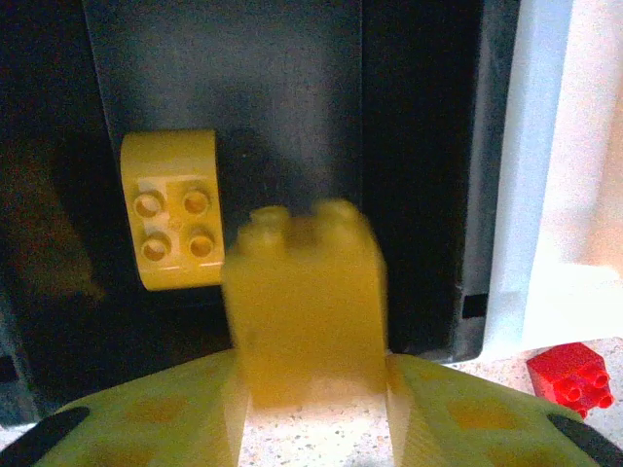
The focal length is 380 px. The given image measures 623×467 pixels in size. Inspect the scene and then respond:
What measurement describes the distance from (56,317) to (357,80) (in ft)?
0.42

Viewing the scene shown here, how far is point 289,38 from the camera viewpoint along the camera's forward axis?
14.0 cm

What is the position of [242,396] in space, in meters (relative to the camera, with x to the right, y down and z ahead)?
(-0.016, 0.038, 0.087)

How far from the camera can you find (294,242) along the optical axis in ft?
0.27

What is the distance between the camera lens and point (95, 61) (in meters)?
0.13

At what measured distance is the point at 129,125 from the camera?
14.0 cm

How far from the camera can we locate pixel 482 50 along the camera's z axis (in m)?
0.08

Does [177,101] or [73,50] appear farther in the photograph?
[177,101]

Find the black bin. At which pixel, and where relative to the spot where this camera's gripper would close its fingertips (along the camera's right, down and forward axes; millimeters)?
[293,97], offset (-8, -87, 54)

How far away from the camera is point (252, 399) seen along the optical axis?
8.5cm

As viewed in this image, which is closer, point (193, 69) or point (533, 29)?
point (533, 29)

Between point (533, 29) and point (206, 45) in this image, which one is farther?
point (206, 45)

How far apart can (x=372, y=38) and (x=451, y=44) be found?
0.05 meters

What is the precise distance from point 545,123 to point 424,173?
32mm

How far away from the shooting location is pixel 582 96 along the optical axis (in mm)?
168

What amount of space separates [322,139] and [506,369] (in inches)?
6.61

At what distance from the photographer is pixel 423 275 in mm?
114

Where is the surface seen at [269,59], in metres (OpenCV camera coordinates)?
(-0.016, -0.065, 0.142)

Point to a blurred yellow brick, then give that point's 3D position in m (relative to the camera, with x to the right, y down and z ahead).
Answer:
[307,293], at (-0.001, 0.013, 0.079)
